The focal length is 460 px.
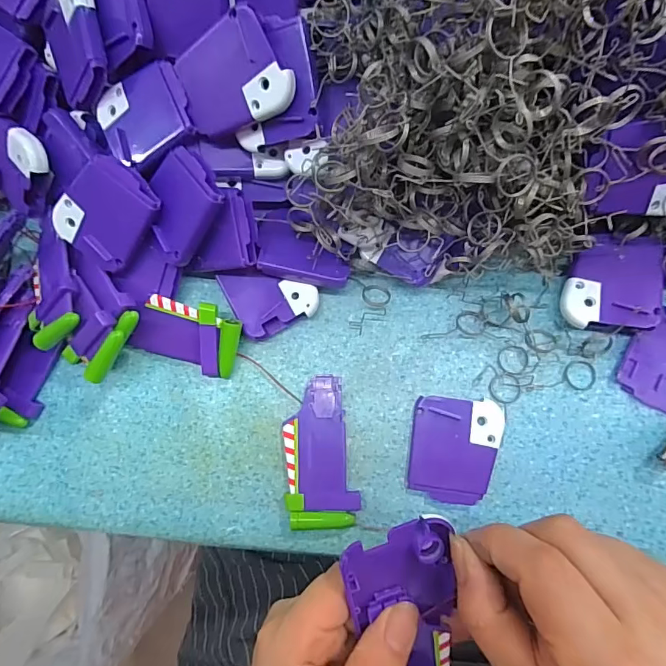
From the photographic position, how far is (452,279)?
29.9 centimetres

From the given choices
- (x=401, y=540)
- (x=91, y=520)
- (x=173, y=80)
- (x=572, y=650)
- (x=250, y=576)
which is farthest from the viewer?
(x=250, y=576)

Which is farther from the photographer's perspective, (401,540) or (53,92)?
(53,92)

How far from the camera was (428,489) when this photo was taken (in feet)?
0.91

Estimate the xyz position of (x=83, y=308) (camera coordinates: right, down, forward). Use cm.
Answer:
(-15.2, -1.5, 27.9)

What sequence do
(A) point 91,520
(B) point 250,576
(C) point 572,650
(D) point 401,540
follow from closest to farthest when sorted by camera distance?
(C) point 572,650 → (D) point 401,540 → (A) point 91,520 → (B) point 250,576

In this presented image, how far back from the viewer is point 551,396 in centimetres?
28.6

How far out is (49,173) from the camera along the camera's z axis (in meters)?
0.29

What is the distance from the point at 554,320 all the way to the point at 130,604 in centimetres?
65.7

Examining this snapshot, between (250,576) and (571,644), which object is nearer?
(571,644)

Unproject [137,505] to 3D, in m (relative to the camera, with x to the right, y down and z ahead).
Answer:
(-0.123, 0.109, 0.289)

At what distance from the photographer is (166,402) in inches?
11.75

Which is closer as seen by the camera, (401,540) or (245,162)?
(401,540)

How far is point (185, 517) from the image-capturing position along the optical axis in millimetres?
286

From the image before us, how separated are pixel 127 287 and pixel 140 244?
0.03 m

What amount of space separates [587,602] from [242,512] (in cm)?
19.2

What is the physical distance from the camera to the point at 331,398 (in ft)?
0.94

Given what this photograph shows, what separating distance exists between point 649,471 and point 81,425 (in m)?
0.35

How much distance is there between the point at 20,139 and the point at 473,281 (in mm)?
288

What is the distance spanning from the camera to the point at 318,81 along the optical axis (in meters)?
0.25

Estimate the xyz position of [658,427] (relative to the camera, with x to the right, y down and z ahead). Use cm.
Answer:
(19.2, 5.6, 27.5)

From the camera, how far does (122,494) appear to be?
0.29 meters

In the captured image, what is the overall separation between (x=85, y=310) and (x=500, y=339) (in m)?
0.26
